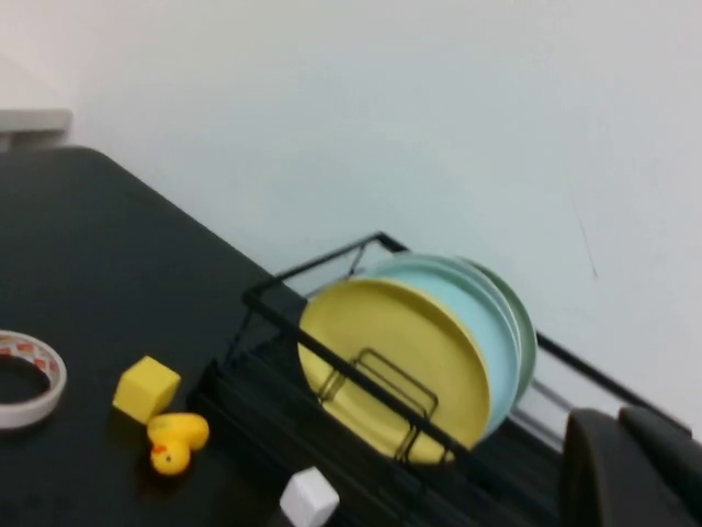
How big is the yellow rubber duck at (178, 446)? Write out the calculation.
Physical span ≈ 4.6 cm
Edge pixels: (178, 413), (178, 473)
Apparent span = 473 - 413 = 60 px
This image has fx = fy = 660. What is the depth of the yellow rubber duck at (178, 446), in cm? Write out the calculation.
Distance from the camera = focal length * physical span / apparent span = 660 * 4.6 / 60 = 50.6 cm
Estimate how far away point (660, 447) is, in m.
0.099
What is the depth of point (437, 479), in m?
0.625
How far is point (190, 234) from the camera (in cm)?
79.5
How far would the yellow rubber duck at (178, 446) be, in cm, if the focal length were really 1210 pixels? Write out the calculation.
Distance from the camera = focal length * physical span / apparent span = 1210 * 4.6 / 60 = 92.8 cm
